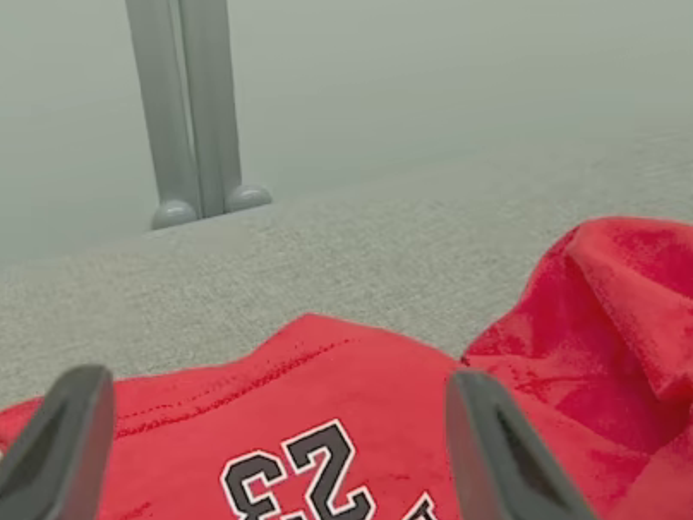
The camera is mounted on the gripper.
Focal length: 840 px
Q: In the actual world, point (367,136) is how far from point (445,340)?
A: 19.2 in.
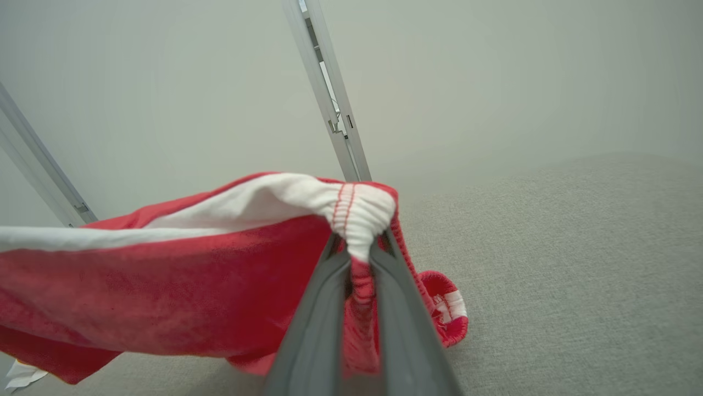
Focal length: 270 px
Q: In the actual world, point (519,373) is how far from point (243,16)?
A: 32.4 in.
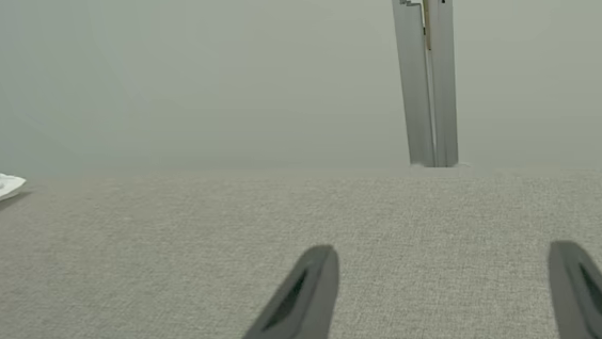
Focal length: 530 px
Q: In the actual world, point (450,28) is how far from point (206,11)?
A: 13.6 in.
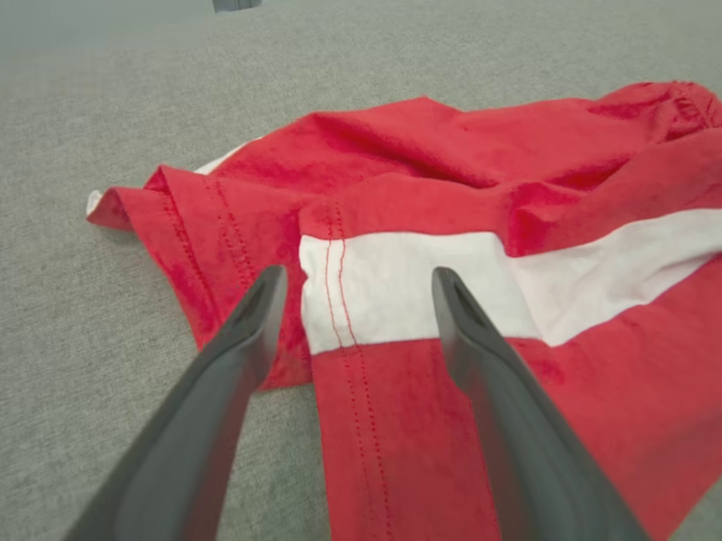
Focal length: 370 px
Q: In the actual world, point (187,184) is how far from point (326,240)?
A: 2.2 in.
